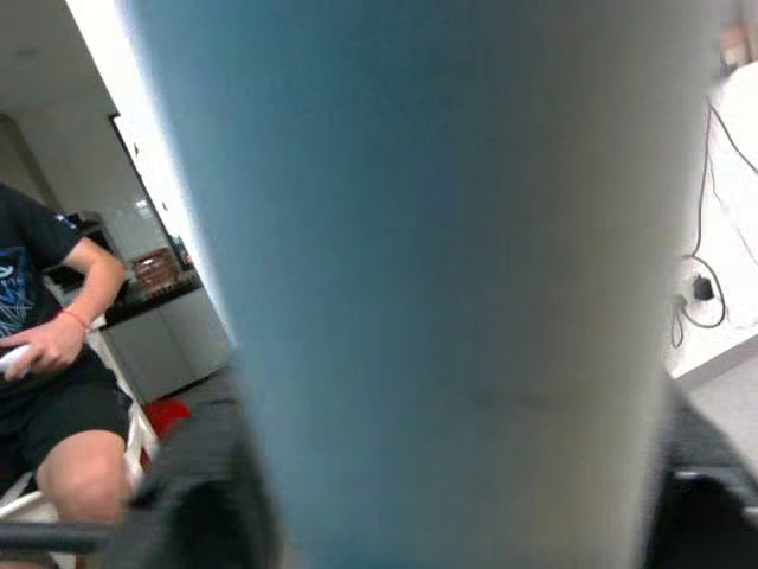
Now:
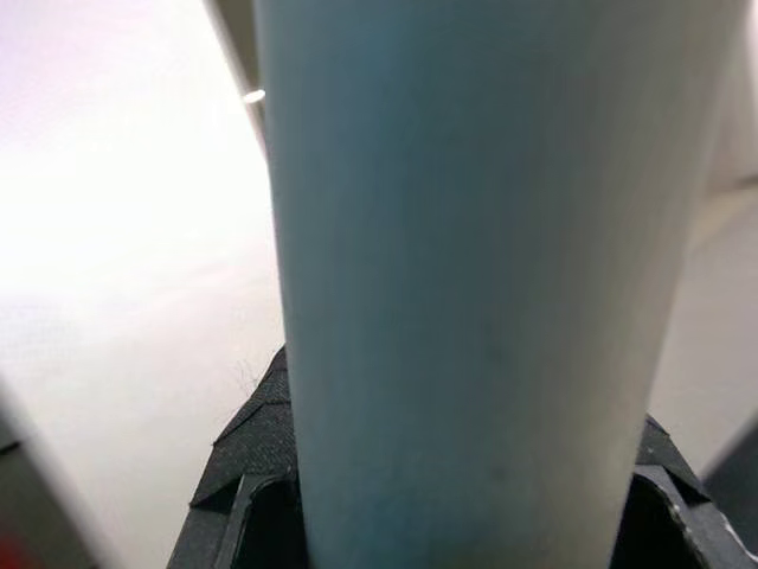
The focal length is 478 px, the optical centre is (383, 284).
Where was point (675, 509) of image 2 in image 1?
moved
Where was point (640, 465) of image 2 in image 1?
on the gripper
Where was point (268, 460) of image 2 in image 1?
on the gripper
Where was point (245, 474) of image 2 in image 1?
on the gripper
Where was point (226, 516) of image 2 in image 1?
on the gripper
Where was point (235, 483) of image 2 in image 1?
on the gripper
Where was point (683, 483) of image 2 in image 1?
on the gripper
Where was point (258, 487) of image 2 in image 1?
on the gripper
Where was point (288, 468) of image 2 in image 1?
on the gripper
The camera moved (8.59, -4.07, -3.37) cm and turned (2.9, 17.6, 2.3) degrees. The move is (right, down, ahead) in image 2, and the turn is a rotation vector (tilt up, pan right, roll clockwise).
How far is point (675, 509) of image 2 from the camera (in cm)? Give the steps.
Same point in image 1: it moved, so can't triangulate
Depth by eye: about 5.9 cm
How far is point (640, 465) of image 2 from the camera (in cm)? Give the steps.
Same point in image 1: it moves with the camera, so can't triangulate
Depth by eye: about 6.2 cm
